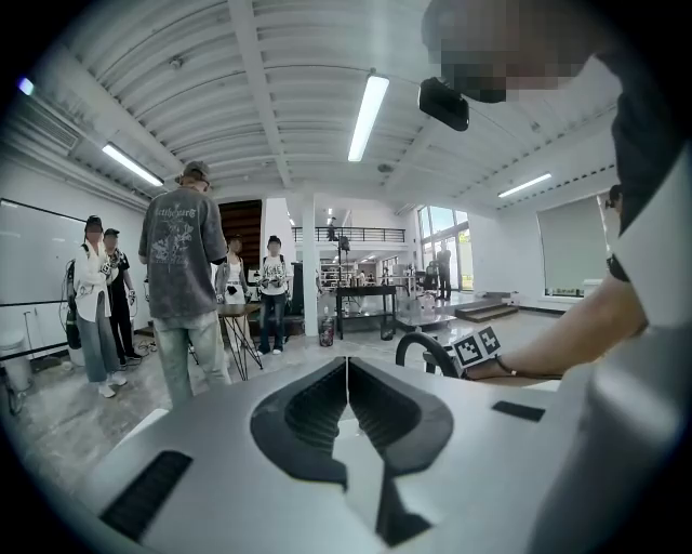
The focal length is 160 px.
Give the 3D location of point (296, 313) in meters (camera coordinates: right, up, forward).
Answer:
(-0.939, -0.753, 3.168)

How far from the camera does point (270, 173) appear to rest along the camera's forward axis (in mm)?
2522

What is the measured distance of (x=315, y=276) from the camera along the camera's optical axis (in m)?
2.85

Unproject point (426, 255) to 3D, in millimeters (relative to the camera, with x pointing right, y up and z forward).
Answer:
(2882, 697, 5266)

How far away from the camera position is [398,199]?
3150 mm

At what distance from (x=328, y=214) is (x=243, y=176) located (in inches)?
127.93

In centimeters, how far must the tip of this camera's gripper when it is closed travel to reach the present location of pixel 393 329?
285.5

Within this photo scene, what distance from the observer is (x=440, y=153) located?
196.6cm

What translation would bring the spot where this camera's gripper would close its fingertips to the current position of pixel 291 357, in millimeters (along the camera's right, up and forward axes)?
(-683, -1009, 1823)

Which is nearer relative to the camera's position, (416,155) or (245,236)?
(416,155)

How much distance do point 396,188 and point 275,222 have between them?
275.7 cm

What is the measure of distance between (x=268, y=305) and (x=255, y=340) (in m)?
0.94

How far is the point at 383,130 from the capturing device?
1687 mm

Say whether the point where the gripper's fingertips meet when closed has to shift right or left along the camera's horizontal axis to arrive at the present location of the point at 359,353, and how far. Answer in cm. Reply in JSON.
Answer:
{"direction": "right", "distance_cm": 20.9}

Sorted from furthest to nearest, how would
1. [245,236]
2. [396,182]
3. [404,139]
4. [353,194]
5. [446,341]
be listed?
[245,236]
[353,194]
[396,182]
[446,341]
[404,139]

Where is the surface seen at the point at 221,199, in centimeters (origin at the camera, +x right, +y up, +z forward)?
(-245.8, 153.8, 264.8)

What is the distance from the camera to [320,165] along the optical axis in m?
2.44

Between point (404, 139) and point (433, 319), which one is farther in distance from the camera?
point (433, 319)

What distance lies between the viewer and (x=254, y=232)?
12.201 ft

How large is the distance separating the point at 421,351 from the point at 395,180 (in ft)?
9.33

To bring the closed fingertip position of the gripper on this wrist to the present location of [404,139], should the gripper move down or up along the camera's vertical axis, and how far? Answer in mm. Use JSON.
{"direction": "up", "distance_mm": 1970}

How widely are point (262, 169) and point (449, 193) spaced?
12.947 feet

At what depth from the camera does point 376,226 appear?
5.25 metres

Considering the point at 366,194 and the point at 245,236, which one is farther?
the point at 245,236

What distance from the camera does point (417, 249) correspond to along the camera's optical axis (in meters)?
5.08

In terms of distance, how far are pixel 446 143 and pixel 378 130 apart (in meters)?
1.03

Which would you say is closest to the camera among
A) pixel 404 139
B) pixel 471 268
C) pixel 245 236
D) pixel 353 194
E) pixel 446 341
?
pixel 404 139
